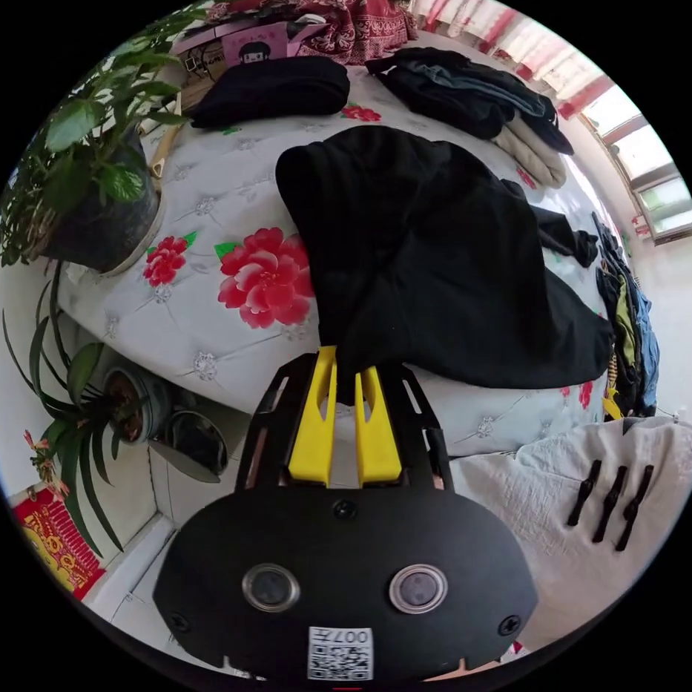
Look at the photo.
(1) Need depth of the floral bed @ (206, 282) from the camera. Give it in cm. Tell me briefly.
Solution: From the viewpoint of this photo, the floral bed @ (206, 282) is 19.1 cm away.
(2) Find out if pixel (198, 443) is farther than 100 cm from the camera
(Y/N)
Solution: N.
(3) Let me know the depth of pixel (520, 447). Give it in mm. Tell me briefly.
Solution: In camera coordinates, pixel (520, 447) has a depth of 224 mm.
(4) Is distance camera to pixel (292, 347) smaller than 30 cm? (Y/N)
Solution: Y.
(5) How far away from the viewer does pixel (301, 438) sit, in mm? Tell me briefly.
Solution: From the lens, pixel (301, 438) is about 71 mm away.
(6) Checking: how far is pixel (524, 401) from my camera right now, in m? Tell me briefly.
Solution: The camera is separated from pixel (524, 401) by 0.235 m.
